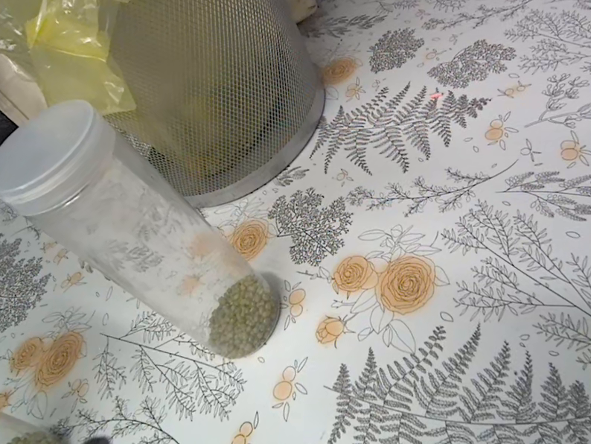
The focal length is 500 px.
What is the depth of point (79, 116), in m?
0.235
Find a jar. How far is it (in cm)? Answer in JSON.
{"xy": [70, 172], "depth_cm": 21.7}
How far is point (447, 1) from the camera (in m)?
0.515
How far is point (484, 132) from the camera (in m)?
0.384
